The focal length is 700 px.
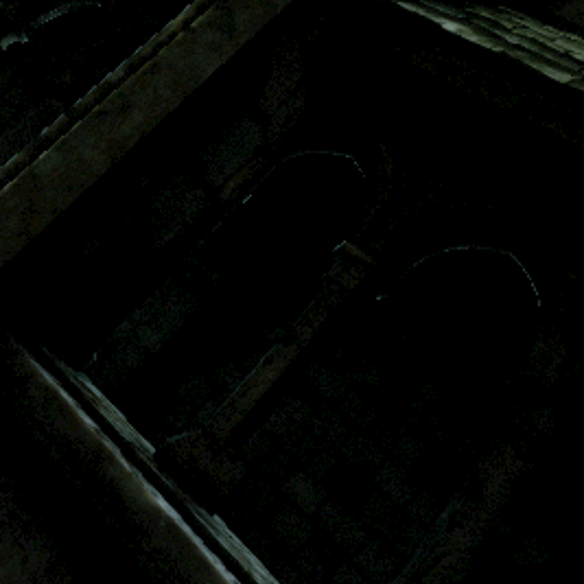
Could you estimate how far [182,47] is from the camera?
3.11 metres

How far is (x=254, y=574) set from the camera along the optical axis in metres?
2.68

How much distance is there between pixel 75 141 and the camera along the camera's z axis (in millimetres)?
2987

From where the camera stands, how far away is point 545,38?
4023 mm

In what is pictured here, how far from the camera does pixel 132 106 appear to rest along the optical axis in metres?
3.01

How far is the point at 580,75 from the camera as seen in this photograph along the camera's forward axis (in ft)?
11.0

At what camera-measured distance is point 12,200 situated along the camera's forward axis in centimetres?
291
